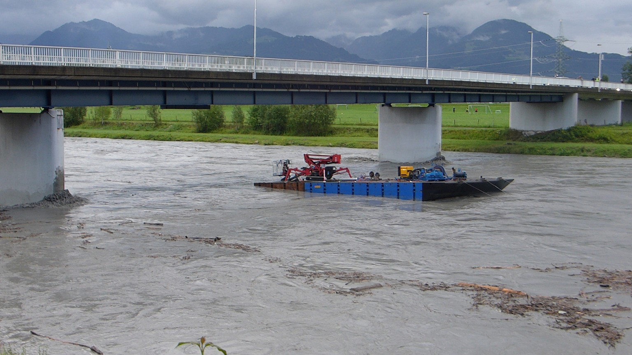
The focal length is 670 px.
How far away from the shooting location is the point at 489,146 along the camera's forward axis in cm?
6625

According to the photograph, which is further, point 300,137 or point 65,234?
point 300,137

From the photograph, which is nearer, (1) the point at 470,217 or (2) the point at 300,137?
(1) the point at 470,217

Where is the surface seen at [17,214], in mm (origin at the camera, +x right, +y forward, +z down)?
(-12943, 28922, 1621)

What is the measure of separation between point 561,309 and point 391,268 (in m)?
5.48

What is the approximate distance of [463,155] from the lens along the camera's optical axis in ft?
202

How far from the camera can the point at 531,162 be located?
5519cm

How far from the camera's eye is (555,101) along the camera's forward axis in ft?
230

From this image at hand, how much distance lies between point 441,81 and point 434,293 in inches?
1473

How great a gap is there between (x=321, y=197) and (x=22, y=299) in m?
21.2

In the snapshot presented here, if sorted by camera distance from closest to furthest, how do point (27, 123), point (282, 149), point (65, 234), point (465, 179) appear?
point (65, 234) → point (27, 123) → point (465, 179) → point (282, 149)

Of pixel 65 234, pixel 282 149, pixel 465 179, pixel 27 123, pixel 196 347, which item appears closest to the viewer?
pixel 196 347

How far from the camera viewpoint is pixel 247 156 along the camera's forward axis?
207 feet

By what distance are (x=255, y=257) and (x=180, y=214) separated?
976 cm

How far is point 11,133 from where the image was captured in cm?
3025

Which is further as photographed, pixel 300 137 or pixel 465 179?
pixel 300 137

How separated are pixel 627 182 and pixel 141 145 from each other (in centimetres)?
5329

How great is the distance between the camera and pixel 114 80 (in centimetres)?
3228

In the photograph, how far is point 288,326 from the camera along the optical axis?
50.0ft

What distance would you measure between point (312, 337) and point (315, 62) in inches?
1223

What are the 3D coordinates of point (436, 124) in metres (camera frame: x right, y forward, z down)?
(10.34, 57.19, -4.51)

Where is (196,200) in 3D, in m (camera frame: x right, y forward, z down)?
(-6.23, 34.81, 1.20)

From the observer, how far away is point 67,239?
966 inches
